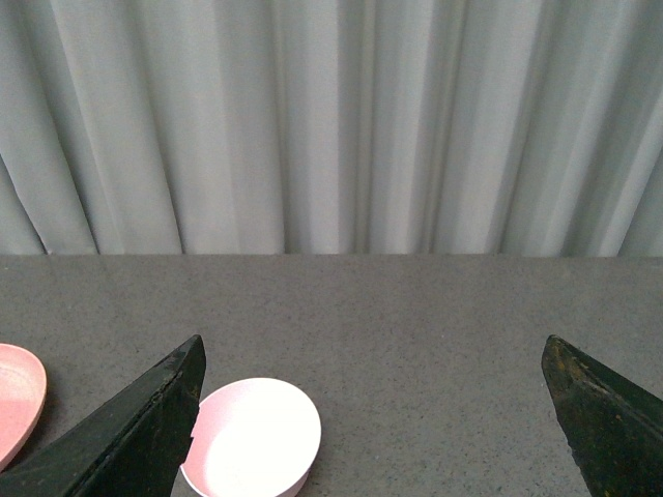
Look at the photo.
In this photo, of pixel x=74, y=165 and pixel x=405, y=403, the one closer to the camera is pixel x=405, y=403.
The real-world distance between pixel x=405, y=403 and pixel x=579, y=77 is approximately 51.3cm.
The camera depth at pixel x=136, y=326 is 54.0cm.
By my estimate, pixel x=500, y=113 is 59.8cm from the camera.
